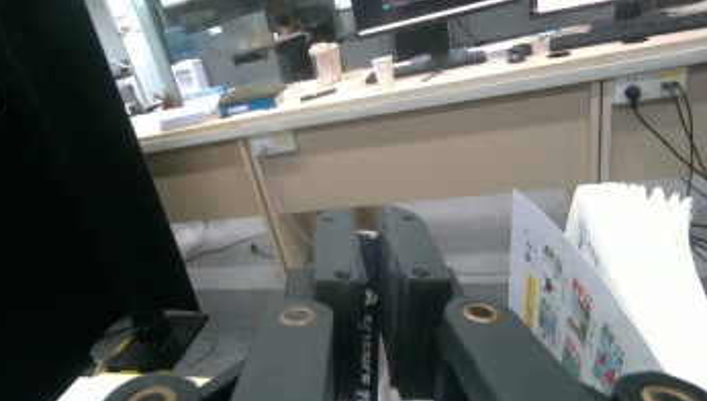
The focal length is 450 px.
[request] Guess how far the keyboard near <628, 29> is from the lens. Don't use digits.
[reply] One hundred forty-two centimetres.
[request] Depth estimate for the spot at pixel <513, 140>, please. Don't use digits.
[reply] One hundred forty-four centimetres.
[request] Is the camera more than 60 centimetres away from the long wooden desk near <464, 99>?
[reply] Yes.
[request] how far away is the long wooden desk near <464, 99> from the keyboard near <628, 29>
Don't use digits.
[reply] Fifty-four centimetres.
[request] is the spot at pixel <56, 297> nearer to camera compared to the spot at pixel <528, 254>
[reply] No.
